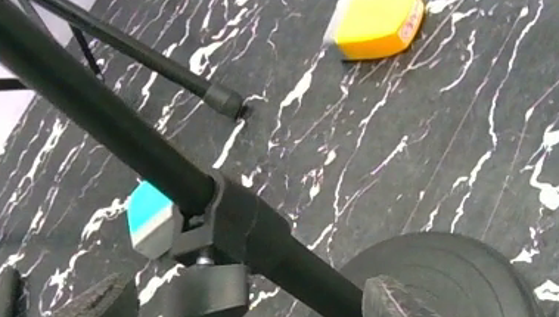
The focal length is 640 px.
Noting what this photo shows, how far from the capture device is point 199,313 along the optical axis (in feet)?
0.534

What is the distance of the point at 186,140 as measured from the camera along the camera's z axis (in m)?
0.470

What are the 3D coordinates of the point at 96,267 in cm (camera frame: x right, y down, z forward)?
(-13.3, 7.9, 45.9)

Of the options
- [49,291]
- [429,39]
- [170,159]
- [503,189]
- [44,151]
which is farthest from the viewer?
[44,151]

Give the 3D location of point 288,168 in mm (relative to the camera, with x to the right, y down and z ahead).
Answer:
(5, 7, 388)

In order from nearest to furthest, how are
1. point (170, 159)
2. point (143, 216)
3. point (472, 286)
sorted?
point (170, 159), point (472, 286), point (143, 216)

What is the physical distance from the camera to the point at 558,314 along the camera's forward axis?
24.8 cm

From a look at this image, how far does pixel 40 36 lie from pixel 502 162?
8.92 inches

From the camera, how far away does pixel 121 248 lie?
45.1 cm

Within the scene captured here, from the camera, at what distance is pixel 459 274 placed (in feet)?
0.904

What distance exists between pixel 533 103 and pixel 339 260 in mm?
121

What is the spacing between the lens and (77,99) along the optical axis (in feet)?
0.473

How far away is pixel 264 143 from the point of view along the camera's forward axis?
41.4 cm

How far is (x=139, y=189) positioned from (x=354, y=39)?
178 mm

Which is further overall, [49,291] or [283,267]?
[49,291]

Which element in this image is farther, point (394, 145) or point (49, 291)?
point (49, 291)

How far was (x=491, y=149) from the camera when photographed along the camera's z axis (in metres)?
0.307

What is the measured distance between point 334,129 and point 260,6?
0.163 m

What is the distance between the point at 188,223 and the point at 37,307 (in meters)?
0.359

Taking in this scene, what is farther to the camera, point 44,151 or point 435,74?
point 44,151

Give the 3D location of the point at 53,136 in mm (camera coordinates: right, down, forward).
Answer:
(-215, -20, 613)

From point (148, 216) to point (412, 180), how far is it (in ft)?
0.580

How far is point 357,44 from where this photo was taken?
1.252ft
